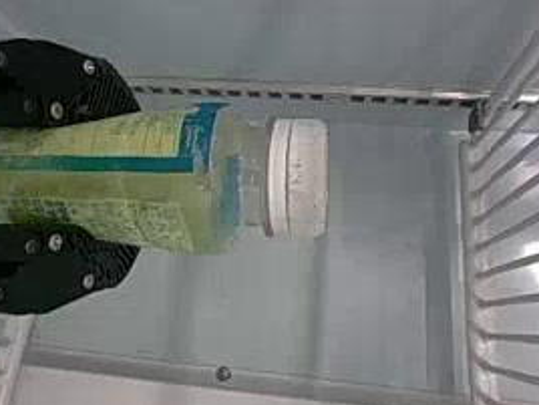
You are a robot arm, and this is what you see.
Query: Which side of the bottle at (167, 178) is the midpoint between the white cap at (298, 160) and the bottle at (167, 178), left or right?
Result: right
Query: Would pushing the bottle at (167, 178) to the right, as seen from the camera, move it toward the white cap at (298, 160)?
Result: yes
